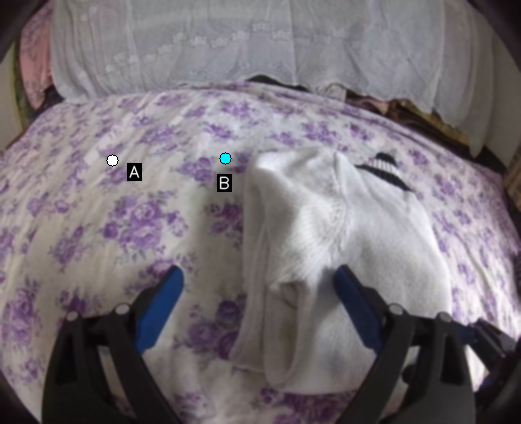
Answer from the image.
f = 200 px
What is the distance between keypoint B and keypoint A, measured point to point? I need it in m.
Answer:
approx. 0.16 metres
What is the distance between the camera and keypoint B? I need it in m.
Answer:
approx. 0.24 metres
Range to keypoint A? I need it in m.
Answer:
approx. 0.21 metres
